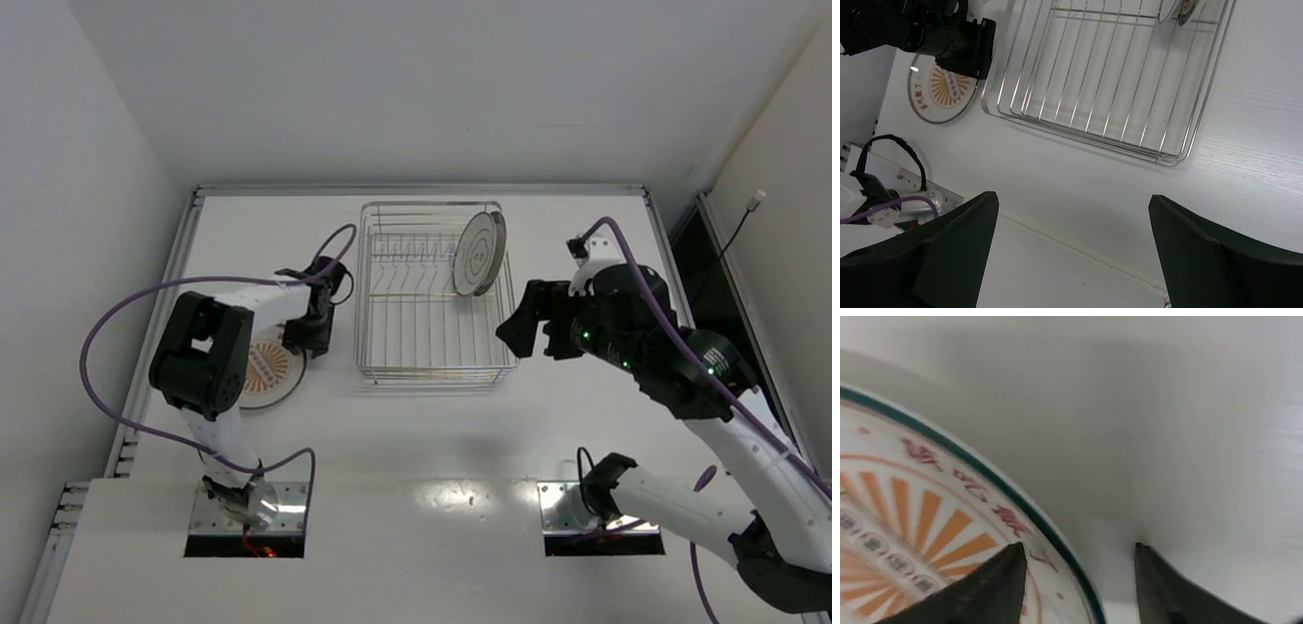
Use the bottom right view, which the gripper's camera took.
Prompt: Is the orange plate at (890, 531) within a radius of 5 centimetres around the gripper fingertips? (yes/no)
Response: No

